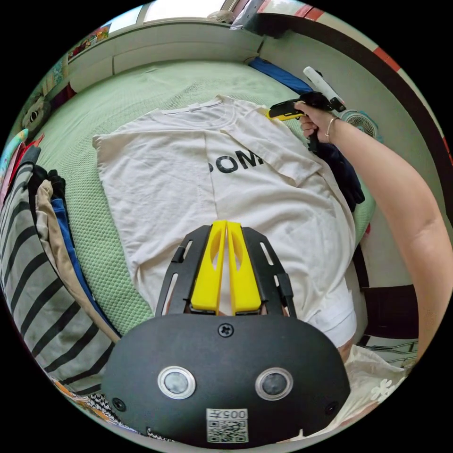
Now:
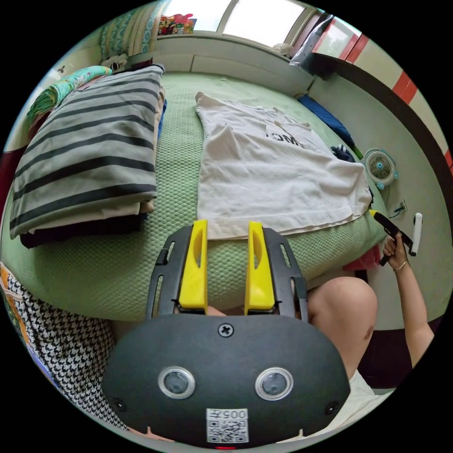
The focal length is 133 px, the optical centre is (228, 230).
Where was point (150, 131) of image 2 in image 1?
[77, 315]
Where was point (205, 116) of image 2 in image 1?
[111, 187]
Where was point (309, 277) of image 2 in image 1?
hidden
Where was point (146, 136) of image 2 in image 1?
[82, 328]
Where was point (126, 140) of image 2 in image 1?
[79, 346]
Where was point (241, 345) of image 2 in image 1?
on the gripper
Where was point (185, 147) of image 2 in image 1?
[112, 271]
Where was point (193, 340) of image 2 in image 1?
on the gripper
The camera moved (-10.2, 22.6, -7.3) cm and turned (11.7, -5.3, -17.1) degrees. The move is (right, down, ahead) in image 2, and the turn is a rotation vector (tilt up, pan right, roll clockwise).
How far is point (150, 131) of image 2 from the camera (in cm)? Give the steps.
Match in image 1: (77, 315)
Lens distortion: too large to triangulate
Estimated depth ≈ 15.5 cm
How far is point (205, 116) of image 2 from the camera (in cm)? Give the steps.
Match in image 1: (111, 187)
Lens distortion: too large to triangulate
Estimated depth ≈ 28.7 cm
